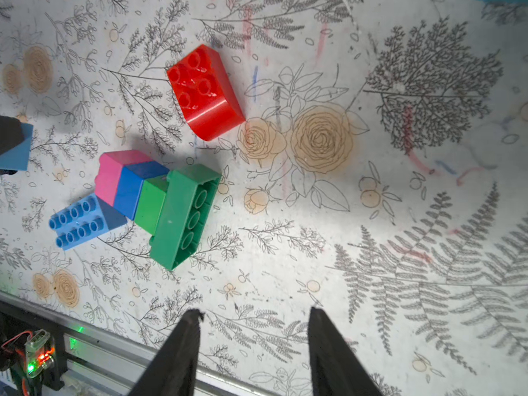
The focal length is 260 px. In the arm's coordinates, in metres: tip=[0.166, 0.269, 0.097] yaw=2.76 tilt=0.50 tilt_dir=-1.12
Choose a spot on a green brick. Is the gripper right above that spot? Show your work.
Green brick: at (154, 185)
Where the gripper would land: (302, 240)
Error right in the picture: about -0.091 m
Error up in the picture: about 0.033 m
Picture right, in the arm's axes = (cos(yaw), sin(yaw)) = (cos(2.76), sin(2.76)) = (-0.928, 0.372)
Picture up, in the arm's axes = (-sin(yaw), cos(yaw)) = (-0.372, -0.928)
Move = error right * picture right + error up * picture up = -0.091 * (-0.928, 0.372) + 0.033 * (-0.372, -0.928) = (0.072, -0.064) m
New position = tip + move = (0.166, 0.269) + (0.072, -0.064) = (0.238, 0.205) m
Distance to move = sqrt(0.072^2 + (-0.064)^2) = 0.096 m
Lined up (within 0.02 m)? 0.096 >= 0.02, so no
